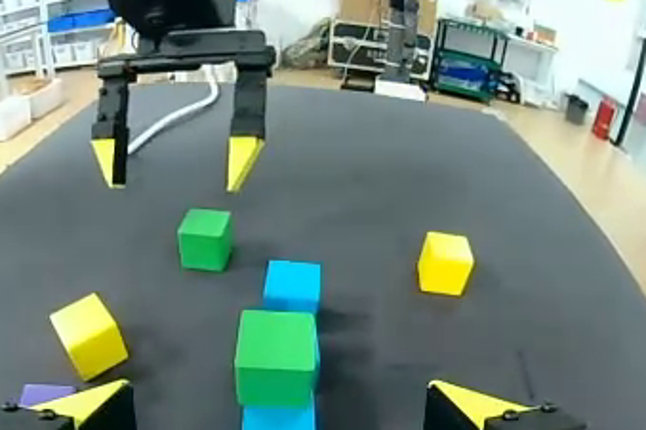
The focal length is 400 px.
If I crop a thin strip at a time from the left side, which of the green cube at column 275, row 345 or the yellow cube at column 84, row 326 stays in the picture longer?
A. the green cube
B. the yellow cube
A
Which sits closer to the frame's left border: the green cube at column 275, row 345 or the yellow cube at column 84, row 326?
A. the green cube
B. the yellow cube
B
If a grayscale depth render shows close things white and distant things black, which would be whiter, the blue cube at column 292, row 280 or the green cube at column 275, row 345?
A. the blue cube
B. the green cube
B
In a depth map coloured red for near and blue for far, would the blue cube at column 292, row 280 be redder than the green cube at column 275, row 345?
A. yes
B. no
B
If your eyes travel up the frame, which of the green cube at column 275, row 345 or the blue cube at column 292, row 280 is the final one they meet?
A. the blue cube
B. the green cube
A
